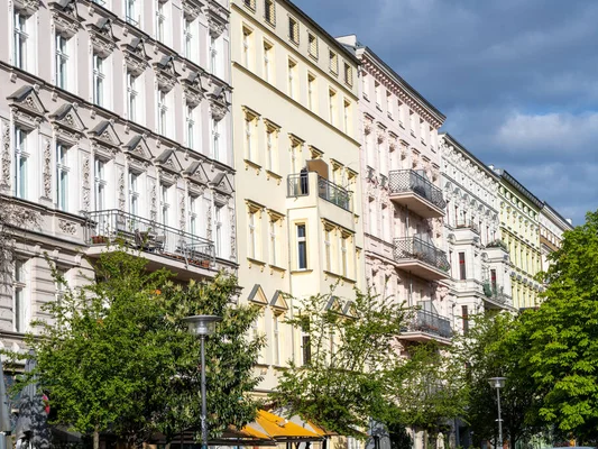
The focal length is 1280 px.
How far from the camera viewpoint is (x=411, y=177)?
66.7 metres

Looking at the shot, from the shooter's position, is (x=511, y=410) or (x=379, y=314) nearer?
(x=379, y=314)

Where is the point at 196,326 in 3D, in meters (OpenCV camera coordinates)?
(-2.34, 2.33, 29.23)

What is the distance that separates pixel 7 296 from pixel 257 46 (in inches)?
862

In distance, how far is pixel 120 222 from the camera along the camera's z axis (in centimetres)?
3684

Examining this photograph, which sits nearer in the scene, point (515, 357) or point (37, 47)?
point (37, 47)

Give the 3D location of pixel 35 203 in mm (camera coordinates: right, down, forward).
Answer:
(-6841, -539, 33075)

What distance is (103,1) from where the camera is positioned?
38488 millimetres

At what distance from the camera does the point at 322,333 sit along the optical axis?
4591 cm

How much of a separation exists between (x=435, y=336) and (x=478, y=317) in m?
4.64

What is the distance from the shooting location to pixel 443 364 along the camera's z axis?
62.7 meters

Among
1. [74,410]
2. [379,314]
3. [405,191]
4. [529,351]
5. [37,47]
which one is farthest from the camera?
[405,191]

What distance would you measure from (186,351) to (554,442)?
52437mm

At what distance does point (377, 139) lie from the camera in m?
65.2

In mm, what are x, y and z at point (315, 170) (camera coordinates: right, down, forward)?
(715, -2312, 54257)

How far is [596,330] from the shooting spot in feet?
173

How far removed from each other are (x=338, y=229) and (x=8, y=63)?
23893 mm

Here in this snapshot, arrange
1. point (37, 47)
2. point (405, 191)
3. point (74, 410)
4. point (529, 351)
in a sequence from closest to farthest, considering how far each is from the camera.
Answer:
point (74, 410) < point (37, 47) < point (529, 351) < point (405, 191)

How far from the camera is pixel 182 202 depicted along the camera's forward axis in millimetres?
42753

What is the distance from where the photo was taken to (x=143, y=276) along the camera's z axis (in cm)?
3266

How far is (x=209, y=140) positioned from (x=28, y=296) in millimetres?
14169

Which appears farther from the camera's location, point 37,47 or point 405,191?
point 405,191

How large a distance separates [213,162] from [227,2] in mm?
6825
